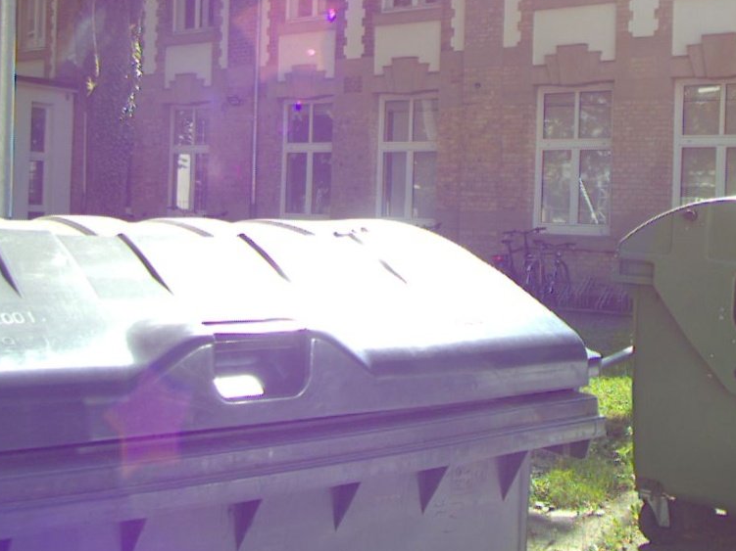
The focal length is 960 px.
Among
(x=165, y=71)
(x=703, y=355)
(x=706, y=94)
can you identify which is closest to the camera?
(x=703, y=355)

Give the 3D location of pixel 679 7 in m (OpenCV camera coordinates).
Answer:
(4.50, -3.76, 14.37)

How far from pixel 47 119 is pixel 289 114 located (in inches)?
209

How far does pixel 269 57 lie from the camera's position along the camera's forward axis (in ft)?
59.0

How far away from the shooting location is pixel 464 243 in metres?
16.1

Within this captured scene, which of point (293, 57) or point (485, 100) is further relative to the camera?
point (293, 57)

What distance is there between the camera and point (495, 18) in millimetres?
15619

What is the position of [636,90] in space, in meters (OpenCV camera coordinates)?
(3.94, -2.66, 14.66)

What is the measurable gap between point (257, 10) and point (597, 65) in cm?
662

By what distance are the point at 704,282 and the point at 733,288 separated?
11 centimetres

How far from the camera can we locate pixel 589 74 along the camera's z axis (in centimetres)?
1508

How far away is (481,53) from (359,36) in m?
2.40

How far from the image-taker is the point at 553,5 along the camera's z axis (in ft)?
50.1

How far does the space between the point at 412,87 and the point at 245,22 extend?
3.79 metres

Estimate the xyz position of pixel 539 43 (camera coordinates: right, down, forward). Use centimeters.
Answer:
(268, -354, 1542)

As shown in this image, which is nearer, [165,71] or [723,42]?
[723,42]

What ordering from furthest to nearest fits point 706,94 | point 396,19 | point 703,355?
point 396,19
point 706,94
point 703,355

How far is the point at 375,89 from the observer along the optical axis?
676 inches

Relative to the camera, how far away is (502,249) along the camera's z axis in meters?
14.1

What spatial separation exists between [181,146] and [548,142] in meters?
7.75

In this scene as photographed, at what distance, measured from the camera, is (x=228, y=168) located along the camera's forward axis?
18.4m

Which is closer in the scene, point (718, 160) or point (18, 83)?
point (718, 160)

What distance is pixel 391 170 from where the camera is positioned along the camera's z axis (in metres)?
17.6
